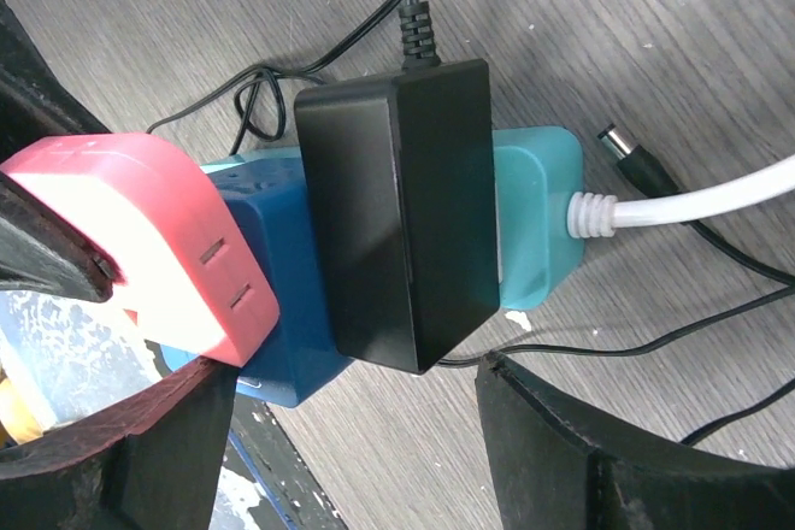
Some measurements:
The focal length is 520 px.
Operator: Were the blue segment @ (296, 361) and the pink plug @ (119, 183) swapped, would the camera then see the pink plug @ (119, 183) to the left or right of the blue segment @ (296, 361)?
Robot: right
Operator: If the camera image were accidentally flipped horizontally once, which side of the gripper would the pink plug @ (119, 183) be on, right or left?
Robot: right
